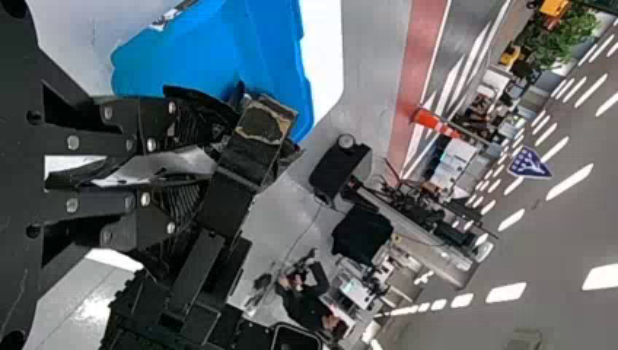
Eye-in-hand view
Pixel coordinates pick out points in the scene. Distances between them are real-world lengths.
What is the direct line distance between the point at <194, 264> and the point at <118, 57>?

The distance is about 23.4 cm.

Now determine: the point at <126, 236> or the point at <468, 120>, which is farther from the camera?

Farther: the point at <468, 120>

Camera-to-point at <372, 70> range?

Roughly 275.1 cm from the viewpoint.

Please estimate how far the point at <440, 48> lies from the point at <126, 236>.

roughly 447.4 cm

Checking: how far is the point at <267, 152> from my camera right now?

Close to 18.1 cm.

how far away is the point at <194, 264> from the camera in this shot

The depth is 19.9 cm.

